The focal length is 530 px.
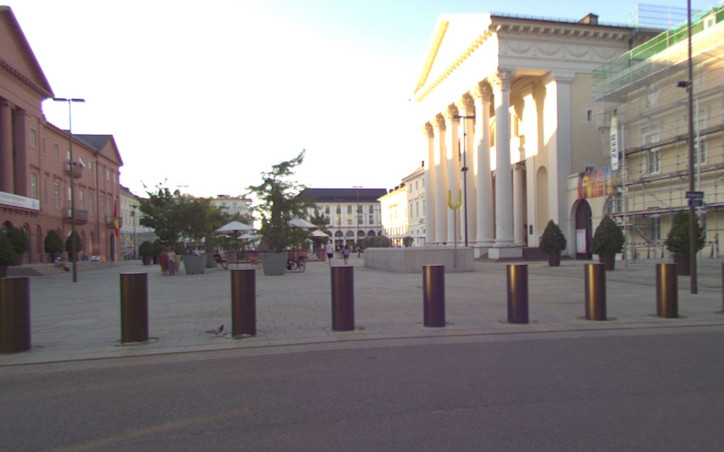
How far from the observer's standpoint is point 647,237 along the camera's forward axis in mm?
31023

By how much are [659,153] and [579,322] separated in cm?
2815

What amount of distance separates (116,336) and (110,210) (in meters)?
75.9

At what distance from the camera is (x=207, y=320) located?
400 inches

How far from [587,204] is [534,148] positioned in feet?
28.0

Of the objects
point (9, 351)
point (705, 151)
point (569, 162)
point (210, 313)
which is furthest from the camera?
point (569, 162)

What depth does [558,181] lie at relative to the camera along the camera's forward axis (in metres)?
43.0

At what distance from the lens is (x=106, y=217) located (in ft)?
252

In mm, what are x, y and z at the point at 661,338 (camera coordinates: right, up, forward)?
(4342, -1589, 7389)

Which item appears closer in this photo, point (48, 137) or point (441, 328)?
point (441, 328)

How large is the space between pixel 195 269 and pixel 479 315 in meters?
24.2

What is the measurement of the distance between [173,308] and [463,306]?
6785mm

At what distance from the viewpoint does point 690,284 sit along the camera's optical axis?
19.3 metres

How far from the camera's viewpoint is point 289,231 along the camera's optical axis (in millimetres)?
26324

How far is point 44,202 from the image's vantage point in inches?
2182

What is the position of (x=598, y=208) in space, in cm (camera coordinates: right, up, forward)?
(1779, 130, 3880)

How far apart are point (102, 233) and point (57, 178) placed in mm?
15240

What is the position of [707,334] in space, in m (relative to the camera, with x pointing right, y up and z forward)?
(5.21, -1.60, 7.64)

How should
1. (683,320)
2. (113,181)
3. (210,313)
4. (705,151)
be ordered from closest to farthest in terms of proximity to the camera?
1. (683,320)
2. (210,313)
3. (705,151)
4. (113,181)

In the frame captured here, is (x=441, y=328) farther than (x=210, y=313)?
No

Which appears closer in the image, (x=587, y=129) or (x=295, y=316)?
(x=295, y=316)

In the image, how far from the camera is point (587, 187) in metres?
40.0

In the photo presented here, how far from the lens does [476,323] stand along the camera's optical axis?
911 cm
